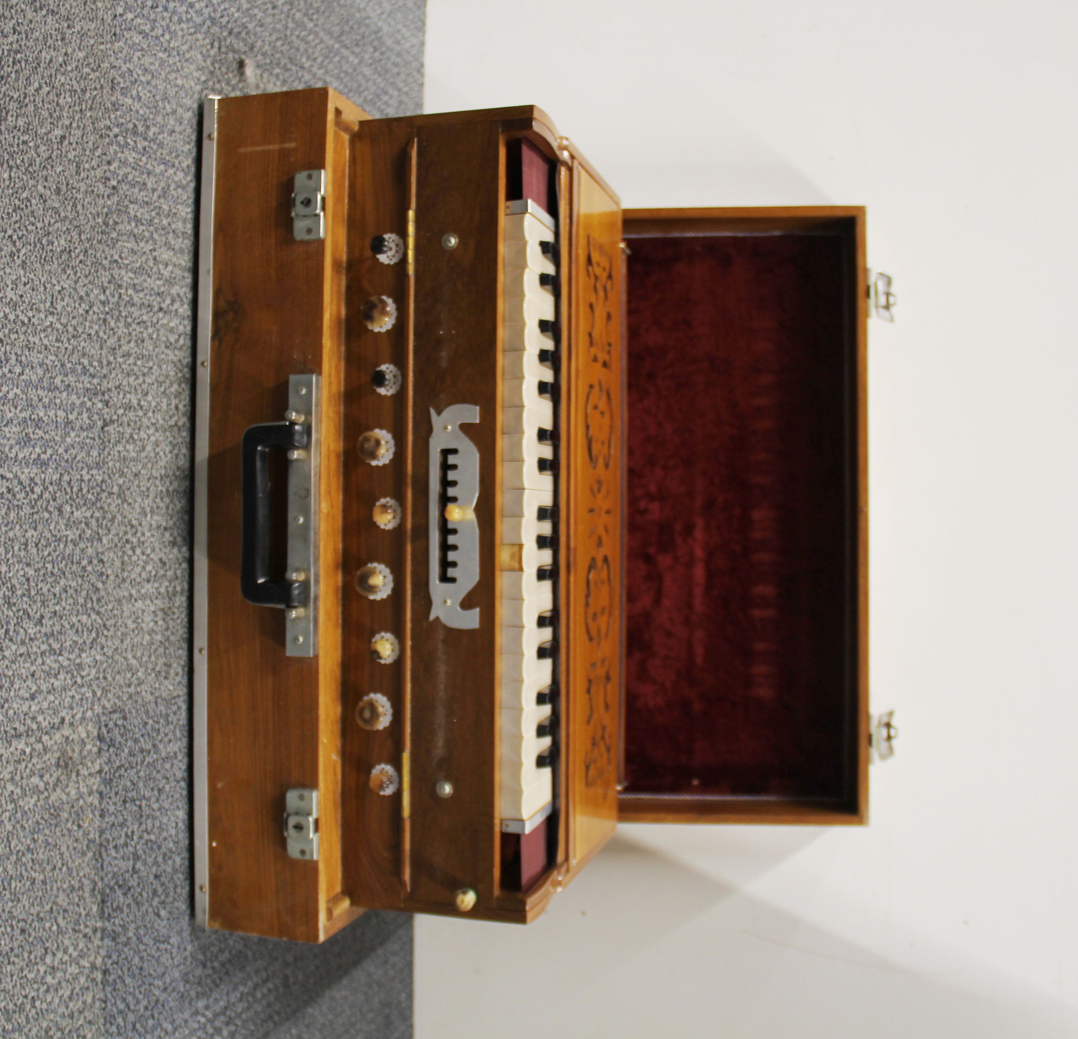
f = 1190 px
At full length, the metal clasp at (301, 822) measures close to 5.1 centimetres.
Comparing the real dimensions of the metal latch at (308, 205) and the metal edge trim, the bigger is the metal edge trim.
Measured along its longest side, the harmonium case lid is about 58.8 centimetres.
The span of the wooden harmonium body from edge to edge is 60.6 centimetres.
